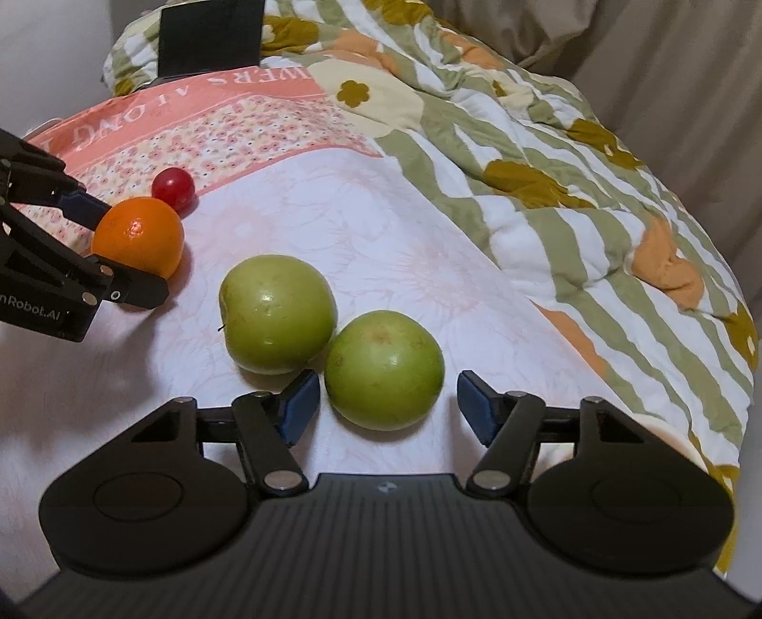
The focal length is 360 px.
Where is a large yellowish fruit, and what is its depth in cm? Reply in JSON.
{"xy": [276, 302], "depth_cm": 13.9}
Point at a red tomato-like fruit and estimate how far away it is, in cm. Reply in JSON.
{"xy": [173, 185], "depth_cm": 19.2}
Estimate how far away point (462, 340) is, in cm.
19.8
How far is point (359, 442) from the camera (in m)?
0.159
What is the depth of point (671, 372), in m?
0.443
